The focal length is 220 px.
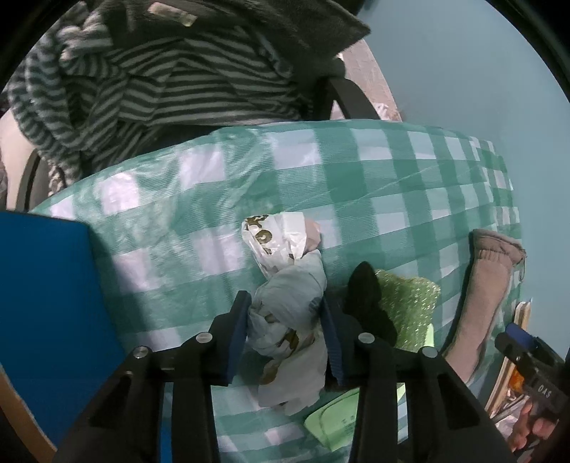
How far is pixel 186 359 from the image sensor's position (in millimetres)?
64

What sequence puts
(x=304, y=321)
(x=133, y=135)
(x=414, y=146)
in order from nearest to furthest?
(x=304, y=321), (x=414, y=146), (x=133, y=135)

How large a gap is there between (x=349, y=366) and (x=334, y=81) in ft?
1.086

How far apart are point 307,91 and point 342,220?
263 millimetres

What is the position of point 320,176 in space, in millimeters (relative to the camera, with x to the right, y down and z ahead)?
(27, -46, 154)

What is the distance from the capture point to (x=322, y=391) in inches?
5.94

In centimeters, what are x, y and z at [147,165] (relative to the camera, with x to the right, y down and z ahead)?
(-9.9, -5.4, 13.1)

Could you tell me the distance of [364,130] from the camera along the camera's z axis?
0.163m

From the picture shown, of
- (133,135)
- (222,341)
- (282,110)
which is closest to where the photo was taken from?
(222,341)

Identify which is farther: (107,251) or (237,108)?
(237,108)

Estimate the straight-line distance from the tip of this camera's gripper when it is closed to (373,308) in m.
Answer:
0.063

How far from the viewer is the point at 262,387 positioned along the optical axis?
0.108 metres

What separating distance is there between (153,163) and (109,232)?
0.202ft

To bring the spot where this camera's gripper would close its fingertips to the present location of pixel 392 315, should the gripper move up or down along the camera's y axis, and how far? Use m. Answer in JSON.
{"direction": "down", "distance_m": 0.023}

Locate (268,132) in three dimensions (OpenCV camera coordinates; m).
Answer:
(-0.011, -0.079, 0.147)

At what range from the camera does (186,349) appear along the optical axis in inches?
2.70

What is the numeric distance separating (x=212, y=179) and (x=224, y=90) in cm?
23.4

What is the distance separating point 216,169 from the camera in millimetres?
140

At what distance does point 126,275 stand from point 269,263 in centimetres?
10.6

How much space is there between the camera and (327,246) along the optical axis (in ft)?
0.507

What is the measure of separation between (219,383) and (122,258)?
4.75 inches

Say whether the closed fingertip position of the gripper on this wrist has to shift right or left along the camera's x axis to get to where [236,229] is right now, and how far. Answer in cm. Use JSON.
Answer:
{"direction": "left", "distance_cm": 3.1}

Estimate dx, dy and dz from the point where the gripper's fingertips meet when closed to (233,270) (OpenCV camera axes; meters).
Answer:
(-0.033, -0.015, 0.011)

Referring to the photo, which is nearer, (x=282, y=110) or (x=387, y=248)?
(x=387, y=248)

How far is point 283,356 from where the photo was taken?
0.114 meters

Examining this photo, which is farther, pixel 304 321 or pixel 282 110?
pixel 282 110

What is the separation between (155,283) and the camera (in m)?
0.132
